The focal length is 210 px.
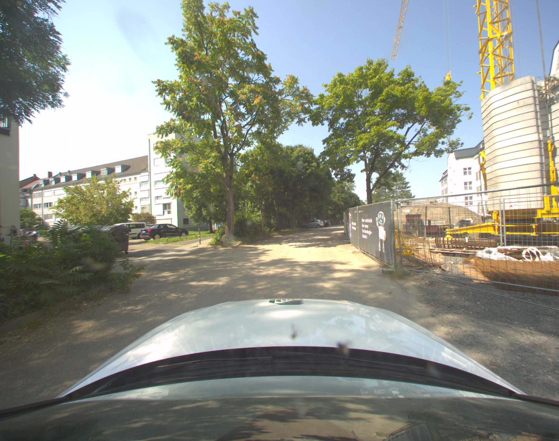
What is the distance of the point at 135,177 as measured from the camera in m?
44.8

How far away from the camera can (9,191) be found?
13.4 meters

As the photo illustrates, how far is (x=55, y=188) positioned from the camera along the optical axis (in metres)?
54.9

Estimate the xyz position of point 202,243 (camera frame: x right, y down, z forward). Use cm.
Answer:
(-556, 165, 1431)

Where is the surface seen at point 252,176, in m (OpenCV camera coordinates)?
(-2.28, -3.06, 15.27)

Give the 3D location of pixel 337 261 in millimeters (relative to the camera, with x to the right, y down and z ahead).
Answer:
(1919, 1498, 7447)

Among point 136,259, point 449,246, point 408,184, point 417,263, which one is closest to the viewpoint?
point 417,263

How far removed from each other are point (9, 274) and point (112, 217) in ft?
106

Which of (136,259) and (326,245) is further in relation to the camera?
(326,245)

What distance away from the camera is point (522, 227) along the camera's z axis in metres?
9.33

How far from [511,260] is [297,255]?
6.78 meters

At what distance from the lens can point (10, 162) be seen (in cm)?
1347

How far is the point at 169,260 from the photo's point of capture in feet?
27.4

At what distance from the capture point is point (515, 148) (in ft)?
26.9

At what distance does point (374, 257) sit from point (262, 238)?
1072 centimetres

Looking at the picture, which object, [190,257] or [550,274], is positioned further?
[190,257]

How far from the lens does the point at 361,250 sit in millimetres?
8771

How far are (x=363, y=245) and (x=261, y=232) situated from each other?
11532 millimetres

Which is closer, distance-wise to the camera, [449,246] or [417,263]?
[417,263]

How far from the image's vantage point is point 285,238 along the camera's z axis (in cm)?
1678

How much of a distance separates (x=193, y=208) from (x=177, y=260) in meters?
19.3

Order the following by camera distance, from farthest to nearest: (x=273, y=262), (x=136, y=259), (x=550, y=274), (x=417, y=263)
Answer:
1. (x=136, y=259)
2. (x=273, y=262)
3. (x=417, y=263)
4. (x=550, y=274)

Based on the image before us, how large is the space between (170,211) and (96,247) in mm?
40406
